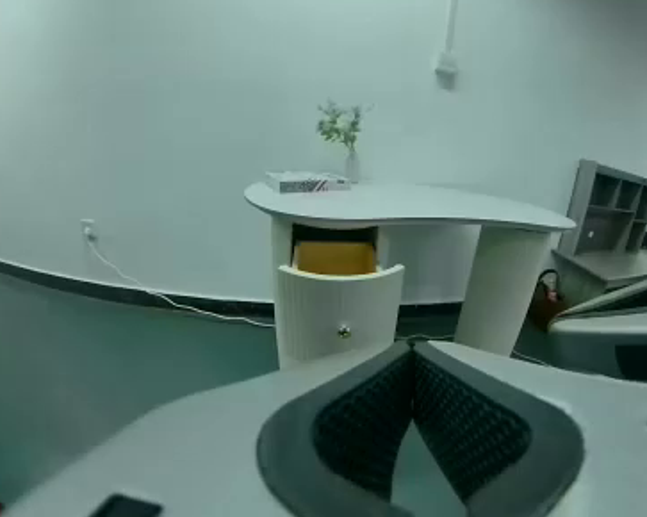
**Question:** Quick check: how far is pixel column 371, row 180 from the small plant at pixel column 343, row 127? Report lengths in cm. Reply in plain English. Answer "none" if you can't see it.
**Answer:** The straight-line distance between pixel column 371, row 180 and the small plant at pixel column 343, row 127 is 31.2 centimetres.

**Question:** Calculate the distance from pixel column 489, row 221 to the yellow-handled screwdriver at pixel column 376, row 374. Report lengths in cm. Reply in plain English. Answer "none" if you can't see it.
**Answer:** none

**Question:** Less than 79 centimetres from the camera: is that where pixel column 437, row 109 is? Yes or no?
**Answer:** No

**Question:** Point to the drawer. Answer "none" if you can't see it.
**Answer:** column 339, row 295

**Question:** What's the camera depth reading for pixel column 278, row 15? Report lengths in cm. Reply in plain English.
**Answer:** Pixel column 278, row 15 appears at a camera distance of 88.0 centimetres.

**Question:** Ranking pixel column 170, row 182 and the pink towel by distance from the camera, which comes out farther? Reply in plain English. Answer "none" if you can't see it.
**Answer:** none

